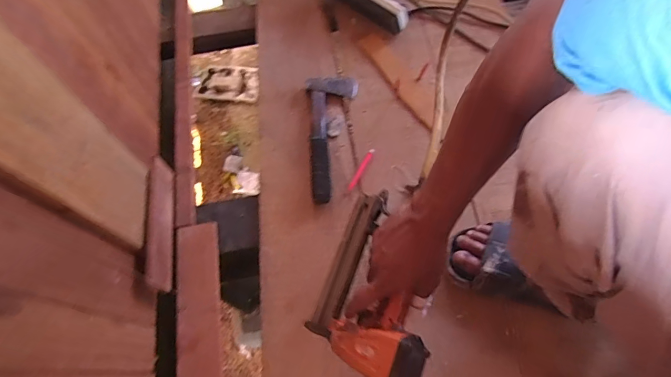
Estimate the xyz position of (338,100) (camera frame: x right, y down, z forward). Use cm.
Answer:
(0.6, -17.8, 77.7)

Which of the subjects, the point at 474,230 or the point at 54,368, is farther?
the point at 474,230

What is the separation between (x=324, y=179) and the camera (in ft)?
2.24

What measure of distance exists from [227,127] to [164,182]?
118.9 centimetres

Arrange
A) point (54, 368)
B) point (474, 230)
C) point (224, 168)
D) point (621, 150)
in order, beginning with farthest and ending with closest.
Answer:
point (224, 168) → point (474, 230) → point (54, 368) → point (621, 150)

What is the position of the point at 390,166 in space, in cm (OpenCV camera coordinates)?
(10.2, -4.0, 70.9)

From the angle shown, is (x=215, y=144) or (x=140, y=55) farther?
(x=215, y=144)

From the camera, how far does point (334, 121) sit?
2.502 ft

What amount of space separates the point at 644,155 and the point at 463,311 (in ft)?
1.36

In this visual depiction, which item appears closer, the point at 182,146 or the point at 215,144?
the point at 182,146

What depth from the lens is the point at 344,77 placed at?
800mm

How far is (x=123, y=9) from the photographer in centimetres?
70.5

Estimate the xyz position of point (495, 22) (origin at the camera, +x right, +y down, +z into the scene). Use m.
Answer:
(0.353, -0.367, 0.850)

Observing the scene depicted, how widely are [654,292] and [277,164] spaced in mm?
572

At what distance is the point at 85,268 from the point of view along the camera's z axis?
479 millimetres

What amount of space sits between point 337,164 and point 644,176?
0.52 meters

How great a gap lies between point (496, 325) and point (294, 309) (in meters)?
0.31

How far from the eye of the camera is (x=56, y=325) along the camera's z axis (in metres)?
0.40

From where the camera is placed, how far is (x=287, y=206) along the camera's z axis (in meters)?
0.69

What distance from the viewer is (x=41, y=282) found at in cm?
39.0

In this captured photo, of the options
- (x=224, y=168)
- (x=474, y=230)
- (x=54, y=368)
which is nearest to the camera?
(x=54, y=368)

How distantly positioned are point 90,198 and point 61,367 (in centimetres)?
19.2

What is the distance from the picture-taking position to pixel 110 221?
518mm
